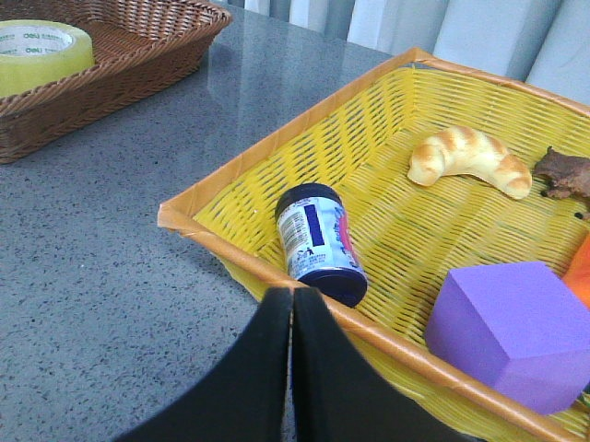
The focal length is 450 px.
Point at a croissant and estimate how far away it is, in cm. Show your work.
Location: (457, 151)
Opposite edges: (413, 151), (527, 168)
Size in the image = √((527 - 413)² + (168 - 151)²) = 115 px
Physical size ≈ 10.4 cm
Distance from the camera = focal length × physical size / size in the image = 450 × 10.4 / 115 = 40.7 cm
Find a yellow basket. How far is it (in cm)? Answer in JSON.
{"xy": [353, 142], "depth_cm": 41.0}
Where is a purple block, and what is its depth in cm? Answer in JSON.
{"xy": [507, 322], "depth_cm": 22.8}
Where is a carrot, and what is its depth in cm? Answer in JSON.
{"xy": [576, 278], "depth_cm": 30.0}
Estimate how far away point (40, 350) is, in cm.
26.3
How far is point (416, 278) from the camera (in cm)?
33.1
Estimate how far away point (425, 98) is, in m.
0.499
